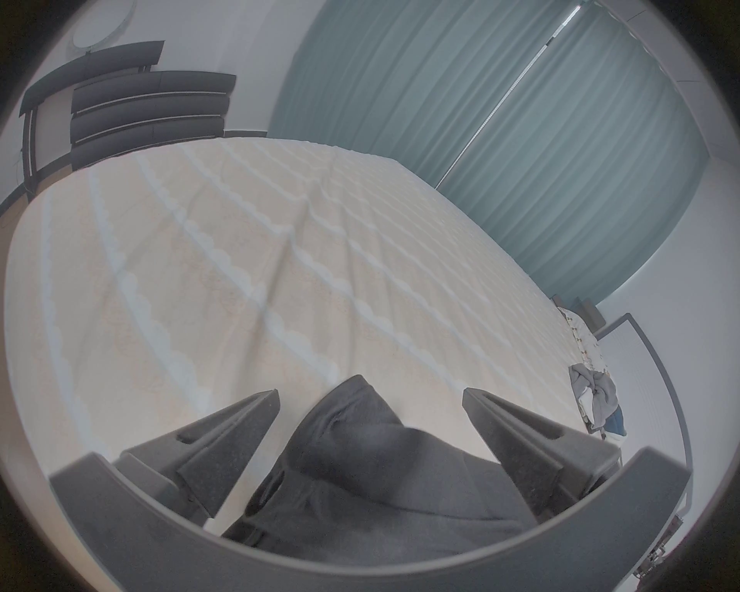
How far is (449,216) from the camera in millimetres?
700

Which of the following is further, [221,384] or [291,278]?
[291,278]

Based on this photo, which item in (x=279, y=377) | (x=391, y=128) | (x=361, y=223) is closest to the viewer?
(x=279, y=377)

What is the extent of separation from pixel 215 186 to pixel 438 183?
1474 millimetres

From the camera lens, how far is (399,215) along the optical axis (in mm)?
417

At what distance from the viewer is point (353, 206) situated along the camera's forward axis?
1.096 ft

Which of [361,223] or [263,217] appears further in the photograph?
[361,223]

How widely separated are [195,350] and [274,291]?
76mm

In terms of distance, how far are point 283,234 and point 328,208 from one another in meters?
0.111

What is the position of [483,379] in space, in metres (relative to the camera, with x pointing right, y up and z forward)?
(0.148, -0.108, 0.226)

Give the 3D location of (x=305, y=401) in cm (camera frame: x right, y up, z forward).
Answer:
(-4.3, -7.0, 12.1)

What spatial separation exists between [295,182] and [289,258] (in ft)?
0.633

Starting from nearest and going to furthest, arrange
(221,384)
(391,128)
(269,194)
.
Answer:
1. (221,384)
2. (269,194)
3. (391,128)

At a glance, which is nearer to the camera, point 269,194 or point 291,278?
point 291,278

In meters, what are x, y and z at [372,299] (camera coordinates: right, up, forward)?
(0.004, -0.003, 0.214)

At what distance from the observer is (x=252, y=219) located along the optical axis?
198mm

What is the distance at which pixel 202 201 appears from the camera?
0.175 meters

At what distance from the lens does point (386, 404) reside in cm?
14.3

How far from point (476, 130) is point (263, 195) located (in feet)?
4.989

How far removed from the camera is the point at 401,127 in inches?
47.10

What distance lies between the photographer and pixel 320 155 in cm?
44.7

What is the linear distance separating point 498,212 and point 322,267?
1510mm

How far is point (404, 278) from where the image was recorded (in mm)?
271
